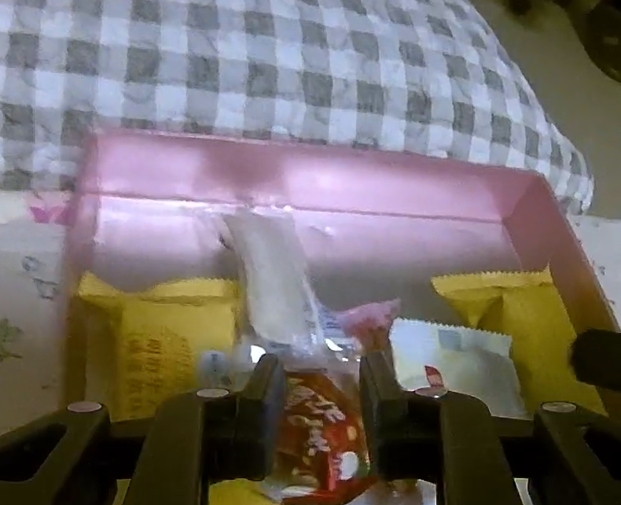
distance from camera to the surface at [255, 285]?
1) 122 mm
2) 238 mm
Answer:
2) 238 mm
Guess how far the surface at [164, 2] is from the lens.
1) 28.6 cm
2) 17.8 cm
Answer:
1) 28.6 cm
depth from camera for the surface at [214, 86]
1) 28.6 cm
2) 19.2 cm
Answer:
1) 28.6 cm
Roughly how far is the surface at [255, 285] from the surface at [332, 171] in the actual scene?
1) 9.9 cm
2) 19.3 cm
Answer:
1) 9.9 cm
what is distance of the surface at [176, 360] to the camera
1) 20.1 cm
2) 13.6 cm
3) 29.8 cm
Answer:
1) 20.1 cm
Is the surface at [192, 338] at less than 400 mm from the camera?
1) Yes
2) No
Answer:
1) Yes
